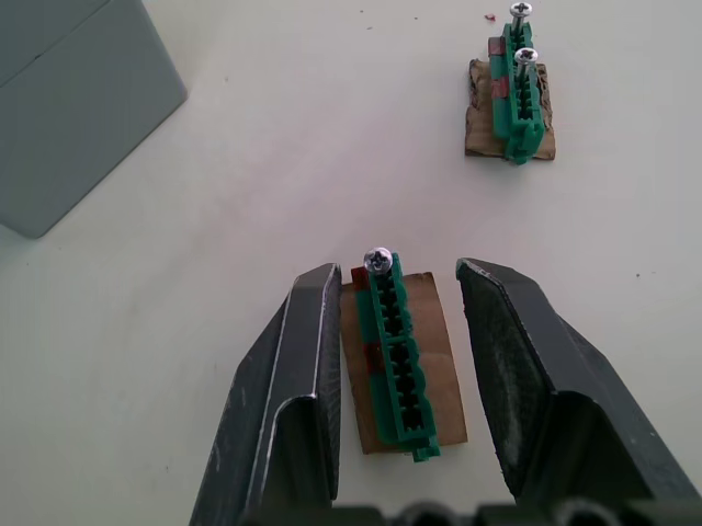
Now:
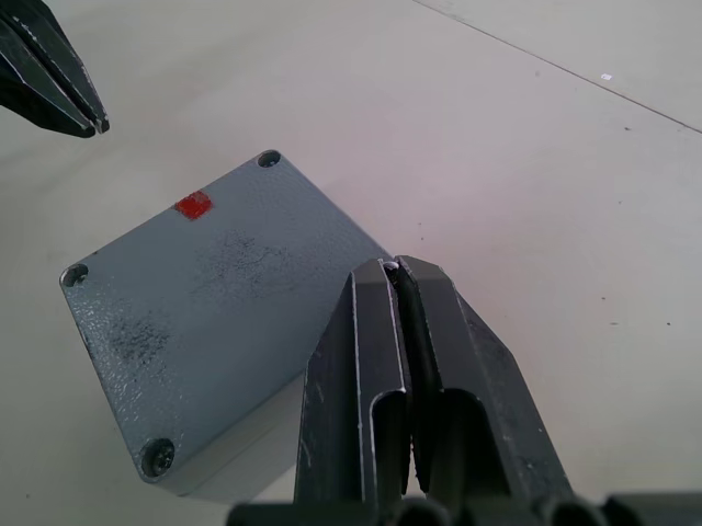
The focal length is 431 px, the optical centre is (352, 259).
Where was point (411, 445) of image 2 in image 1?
on the gripper
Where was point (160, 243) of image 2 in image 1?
out of view
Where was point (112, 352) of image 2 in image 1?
out of view
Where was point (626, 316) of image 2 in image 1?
[400, 23]
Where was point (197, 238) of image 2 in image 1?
out of view
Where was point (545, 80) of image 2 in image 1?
out of view
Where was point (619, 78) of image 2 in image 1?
out of view
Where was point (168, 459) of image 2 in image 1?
out of view
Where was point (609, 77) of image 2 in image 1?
out of view
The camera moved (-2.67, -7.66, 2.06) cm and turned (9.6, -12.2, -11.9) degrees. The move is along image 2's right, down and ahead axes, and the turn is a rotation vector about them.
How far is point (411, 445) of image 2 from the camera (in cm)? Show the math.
Same point in image 1: it moves with the camera, so can't triangulate
Depth ≈ 6.5 cm
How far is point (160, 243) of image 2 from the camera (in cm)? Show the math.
Same point in image 1: out of view, so can't triangulate
Depth ≈ 12.6 cm
